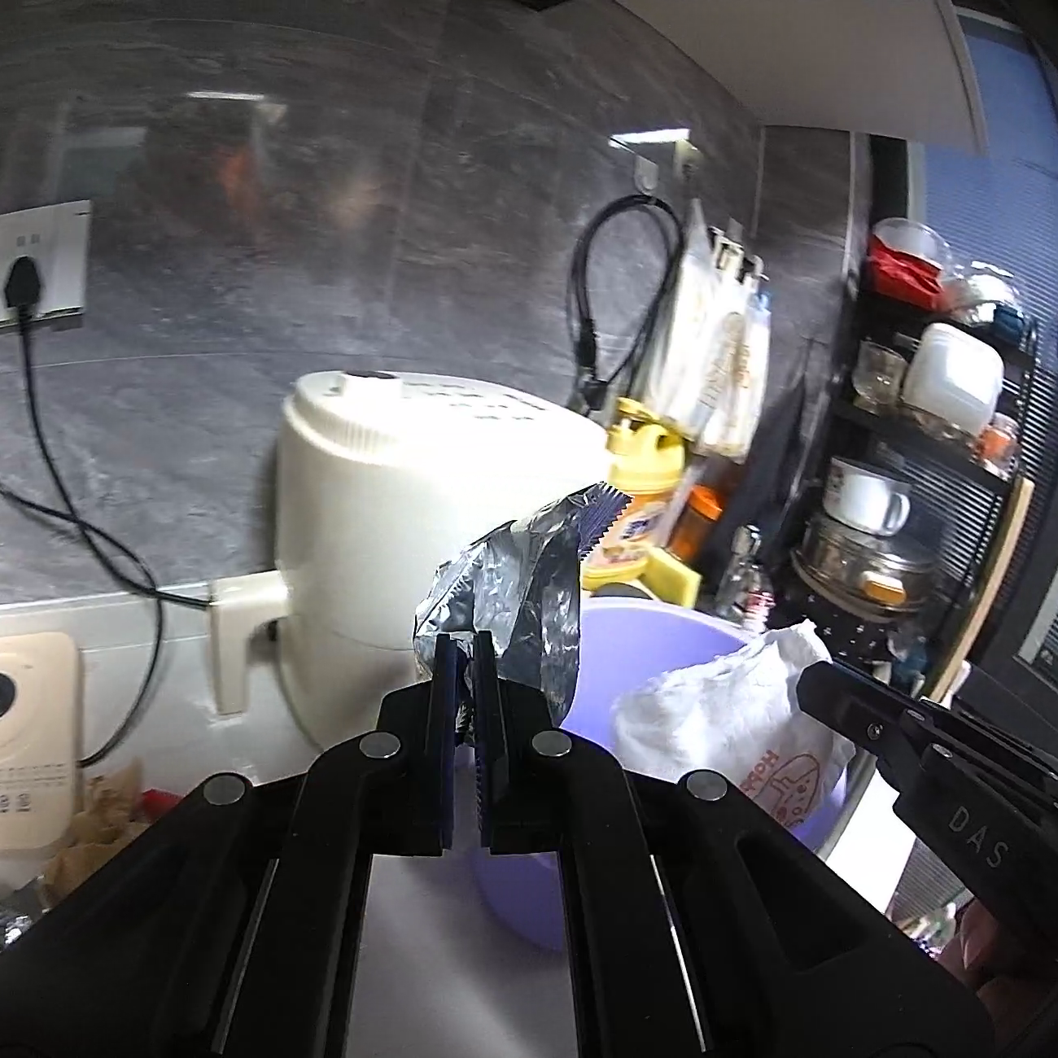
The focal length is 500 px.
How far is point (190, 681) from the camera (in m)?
0.38
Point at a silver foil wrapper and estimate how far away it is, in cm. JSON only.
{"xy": [510, 585], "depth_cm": 13.0}
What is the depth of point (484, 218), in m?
0.41
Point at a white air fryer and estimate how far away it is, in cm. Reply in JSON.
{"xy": [393, 468], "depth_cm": 23.3}
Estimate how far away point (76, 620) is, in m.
0.36
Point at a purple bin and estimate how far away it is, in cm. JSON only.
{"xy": [632, 640], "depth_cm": 29.5}
